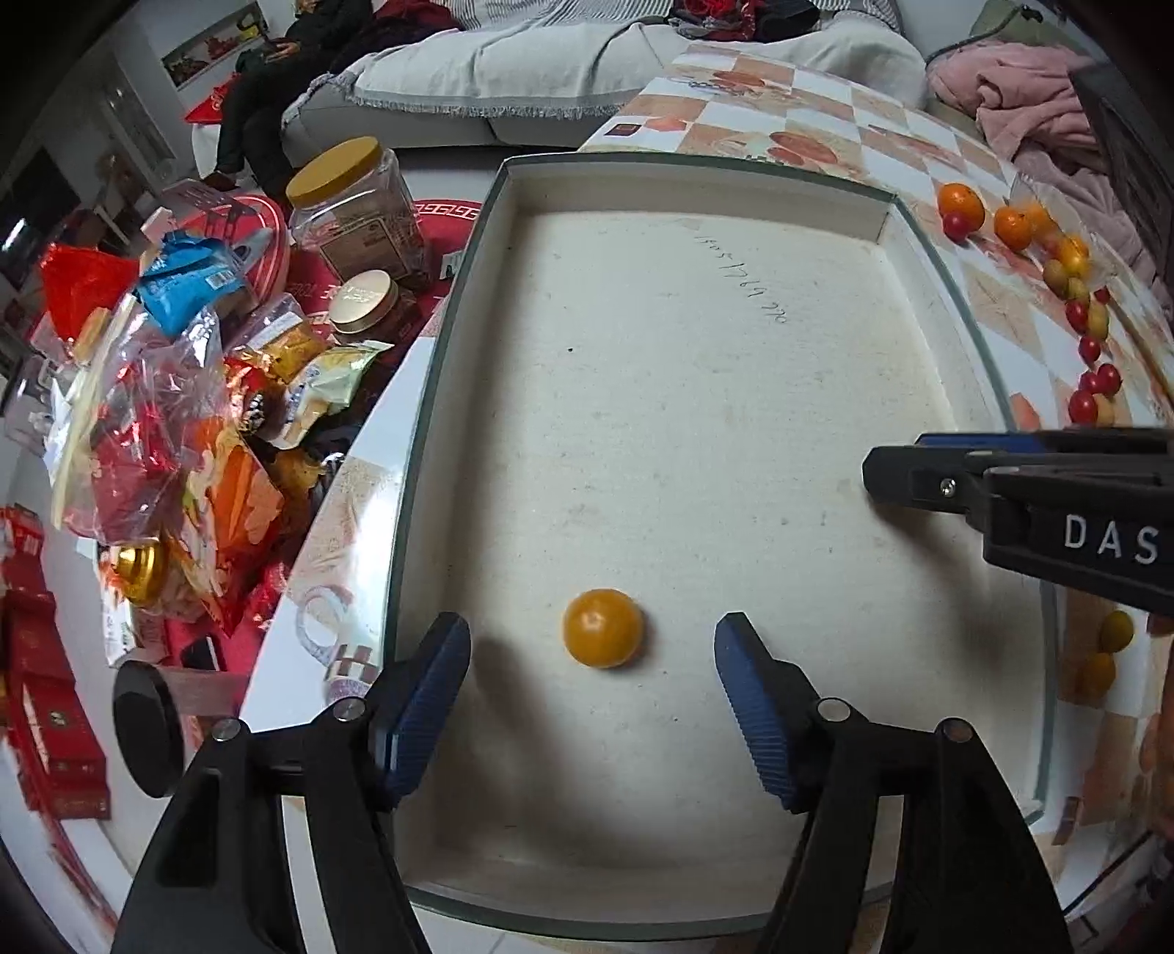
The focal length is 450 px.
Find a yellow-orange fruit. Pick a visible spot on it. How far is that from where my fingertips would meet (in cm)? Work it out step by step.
Where the fingertips would meet: at (590, 619), depth ≈ 13.1 cm
Yellow-orange fruit: at (602, 629), depth ≈ 11.3 cm
Forward = object depth − fingertip depth = 11.3 − 13.1 = -1.8 cm
Right of the fingertips ≈ 0.3 cm
Down from the fingertips ≈ -0.2 cm
Total distance = √(forward² + right² + down²) = √((-1.8)² + 0.3² + (-0.2)²) = 1.8 cm
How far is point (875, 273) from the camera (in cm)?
17.8
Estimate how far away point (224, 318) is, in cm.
34.9
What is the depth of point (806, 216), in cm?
18.6
